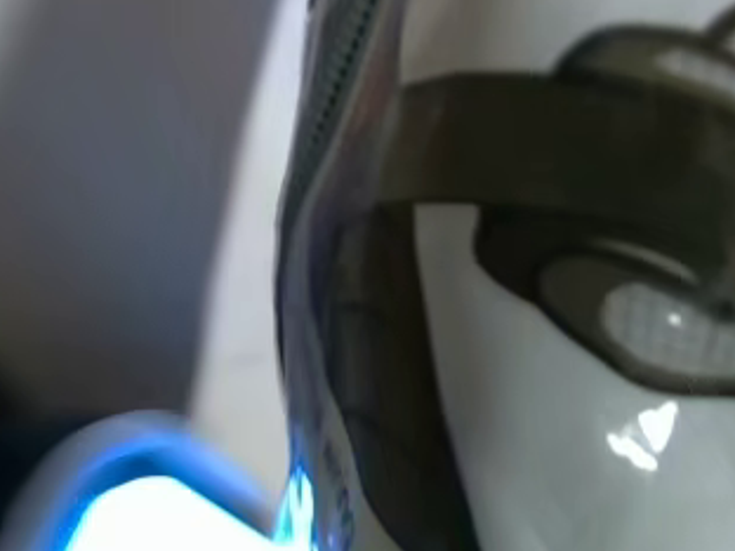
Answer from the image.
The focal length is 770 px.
Camera distance of the point at (x=43, y=189)? Answer: 22.6 cm
Give an estimate of the distance between the point at (x=107, y=516) and the point at (x=180, y=262). Answer: 10.5 cm
Checking: how far is the point at (x=57, y=455) from my camera right now? Answer: 14.6 cm
Compute the depth of the point at (x=71, y=462) in camera coordinates. Answer: 14.5 cm
Is the point at (x=187, y=387) farther from the camera than the point at (x=173, y=453), or is it the other way around? Answer: The point at (x=187, y=387)
Compute the depth difference, the point at (x=180, y=262) minus the point at (x=107, y=516). Answer: 9.1 cm
If you stretched a string from the point at (x=43, y=189) straight to the point at (x=71, y=462), how long would it be? Answer: 10.8 cm
